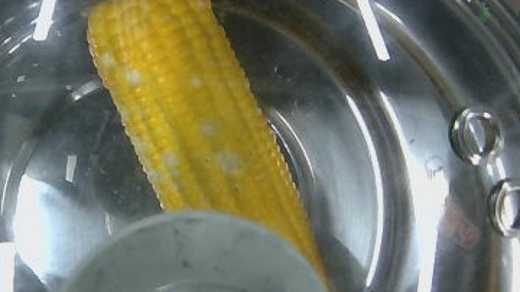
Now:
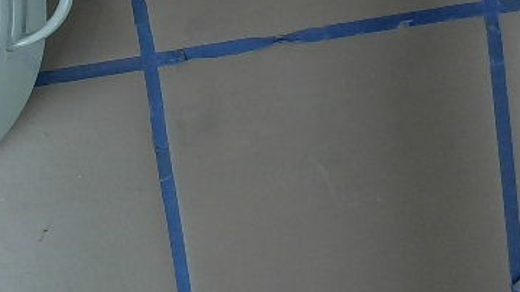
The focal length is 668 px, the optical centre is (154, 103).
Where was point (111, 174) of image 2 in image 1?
out of view
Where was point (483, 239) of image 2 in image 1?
out of view
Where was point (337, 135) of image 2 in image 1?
out of view
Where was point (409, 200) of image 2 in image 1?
out of view
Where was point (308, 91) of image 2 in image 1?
out of view
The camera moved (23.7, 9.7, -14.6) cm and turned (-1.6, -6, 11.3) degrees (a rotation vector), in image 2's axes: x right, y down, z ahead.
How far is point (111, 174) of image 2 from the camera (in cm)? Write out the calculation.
In image 1: out of view, so can't triangulate
Depth by eye ≈ 47.9 cm
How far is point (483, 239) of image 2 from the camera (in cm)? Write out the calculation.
In image 1: out of view, so can't triangulate
Depth by eye ≈ 47.5 cm
